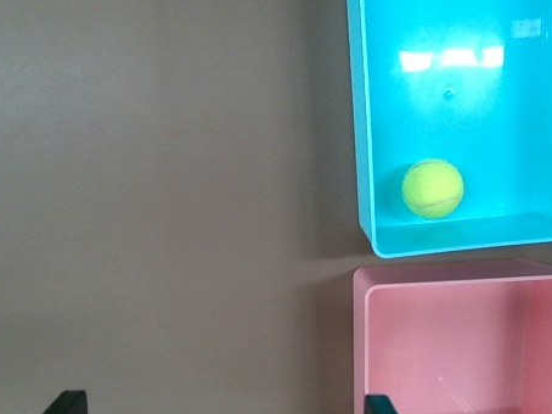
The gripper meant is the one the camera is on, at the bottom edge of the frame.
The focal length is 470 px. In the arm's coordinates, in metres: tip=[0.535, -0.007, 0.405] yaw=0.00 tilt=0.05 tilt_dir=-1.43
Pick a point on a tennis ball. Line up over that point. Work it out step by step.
Tennis ball: pixel (432, 189)
Where the gripper would land: (246, 226)
Offset right in the picture ≈ 0.202 m
Offset up in the picture ≈ 0.047 m
Picture right, in the arm's axes = (cos(yaw), sin(yaw)) = (cos(0.00), sin(0.00)) = (1.000, 0.000)
Picture up, in the arm's axes = (-sin(yaw), cos(yaw)) = (0.000, 1.000)
Move = offset right · picture right + offset up · picture up = 0.202 · (1.000, 0.000) + 0.047 · (0.000, 1.000) = (0.202, 0.047) m
Goal = tip + move = (0.535, -0.007) + (0.202, 0.047) = (0.737, 0.040) m
Distance to move = √(0.202² + 0.047²) = 0.207 m
Lined up already (within 0.02 m)? 0.207 ≥ 0.02, so no
